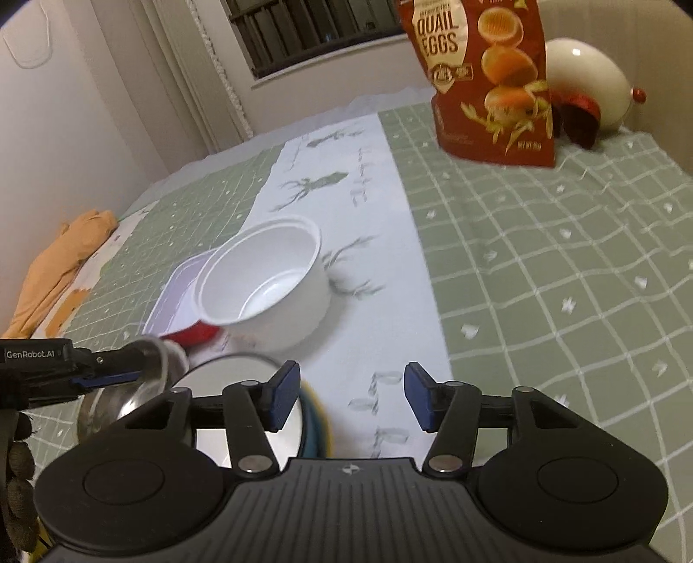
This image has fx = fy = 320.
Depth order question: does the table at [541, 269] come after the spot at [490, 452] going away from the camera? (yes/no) Yes.
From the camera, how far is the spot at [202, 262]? 47.7 centimetres.
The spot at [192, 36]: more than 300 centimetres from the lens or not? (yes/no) No.
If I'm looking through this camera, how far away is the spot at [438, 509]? 4.4 centimetres.
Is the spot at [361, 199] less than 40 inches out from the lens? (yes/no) Yes.
